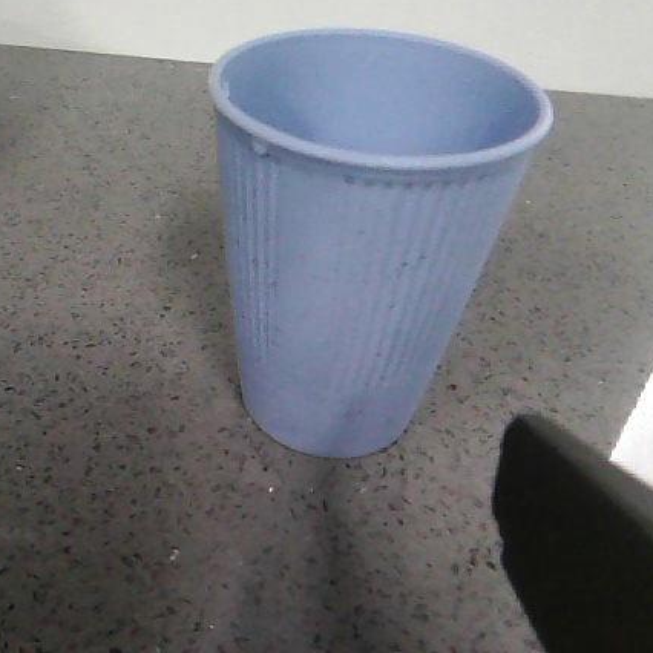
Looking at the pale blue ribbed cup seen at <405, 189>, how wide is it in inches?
Around 2.6 in.

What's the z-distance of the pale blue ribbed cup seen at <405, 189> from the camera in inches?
Around 6.0 in.

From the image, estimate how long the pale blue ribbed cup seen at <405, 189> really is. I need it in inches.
Around 4.4 in.

